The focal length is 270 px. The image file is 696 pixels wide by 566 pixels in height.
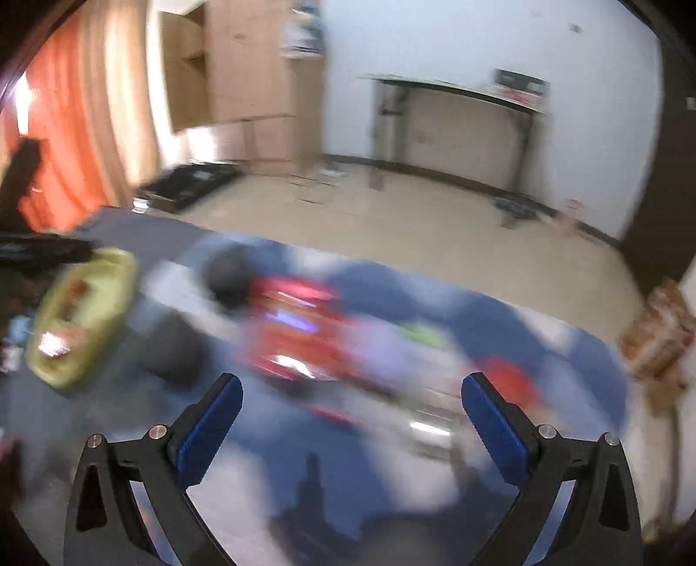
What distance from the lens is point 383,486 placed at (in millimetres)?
158

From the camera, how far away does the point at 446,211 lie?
1.483 metres

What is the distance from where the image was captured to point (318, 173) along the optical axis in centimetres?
175.8

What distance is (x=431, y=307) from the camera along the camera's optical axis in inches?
10.48

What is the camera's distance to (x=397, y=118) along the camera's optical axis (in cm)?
157.5

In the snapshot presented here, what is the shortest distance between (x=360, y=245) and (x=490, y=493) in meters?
1.165

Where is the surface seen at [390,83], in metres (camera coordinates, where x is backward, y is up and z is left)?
(-1.182, 1.224, -0.220)

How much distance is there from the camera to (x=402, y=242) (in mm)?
1265

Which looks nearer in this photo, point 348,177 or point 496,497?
point 496,497

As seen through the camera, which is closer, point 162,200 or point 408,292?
point 408,292

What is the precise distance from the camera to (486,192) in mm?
1692

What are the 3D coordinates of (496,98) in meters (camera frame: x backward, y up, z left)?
(-1.047, 1.123, -0.820)

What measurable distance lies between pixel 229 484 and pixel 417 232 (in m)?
1.336

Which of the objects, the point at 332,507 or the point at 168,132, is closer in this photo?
the point at 332,507

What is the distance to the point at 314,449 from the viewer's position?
0.591ft

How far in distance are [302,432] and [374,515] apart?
0.288 ft

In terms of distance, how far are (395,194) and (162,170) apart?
185.2cm
